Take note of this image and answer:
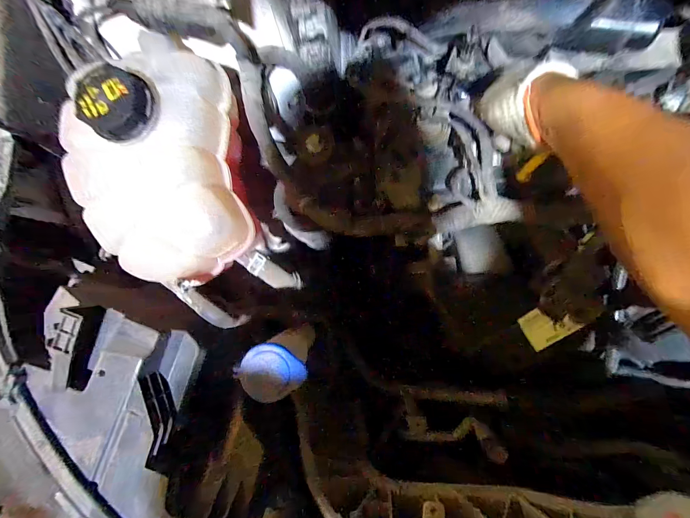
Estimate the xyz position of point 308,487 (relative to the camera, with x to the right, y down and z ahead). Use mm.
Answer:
(-35, 221, 307)

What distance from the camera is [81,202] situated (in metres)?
0.314

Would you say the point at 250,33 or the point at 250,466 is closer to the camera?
the point at 250,466

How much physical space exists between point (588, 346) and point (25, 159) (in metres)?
0.684

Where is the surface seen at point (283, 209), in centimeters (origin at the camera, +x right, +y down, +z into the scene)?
(-9.2, -7.4, 47.3)

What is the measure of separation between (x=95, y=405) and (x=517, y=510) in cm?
39.9

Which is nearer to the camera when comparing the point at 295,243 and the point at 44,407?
the point at 44,407

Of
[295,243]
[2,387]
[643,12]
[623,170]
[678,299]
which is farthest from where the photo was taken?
[295,243]

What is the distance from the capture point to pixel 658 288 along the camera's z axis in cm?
19.2

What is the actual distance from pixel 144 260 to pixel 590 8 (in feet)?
1.733

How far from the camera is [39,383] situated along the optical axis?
272 mm

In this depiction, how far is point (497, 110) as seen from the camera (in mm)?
310

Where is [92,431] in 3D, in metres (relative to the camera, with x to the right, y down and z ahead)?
(-0.215, 0.146, 0.269)

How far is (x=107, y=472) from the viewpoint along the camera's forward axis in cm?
26.6

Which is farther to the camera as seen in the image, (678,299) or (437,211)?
(437,211)

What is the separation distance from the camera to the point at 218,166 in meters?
0.334

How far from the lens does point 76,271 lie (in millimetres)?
377

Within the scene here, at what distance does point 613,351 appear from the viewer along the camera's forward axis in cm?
38.1

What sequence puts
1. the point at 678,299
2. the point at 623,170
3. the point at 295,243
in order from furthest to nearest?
the point at 295,243 > the point at 623,170 > the point at 678,299

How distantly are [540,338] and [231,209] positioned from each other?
382 mm

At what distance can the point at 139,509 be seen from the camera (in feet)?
0.857

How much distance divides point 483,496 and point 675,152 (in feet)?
1.107

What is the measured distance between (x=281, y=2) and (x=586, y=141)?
0.362m
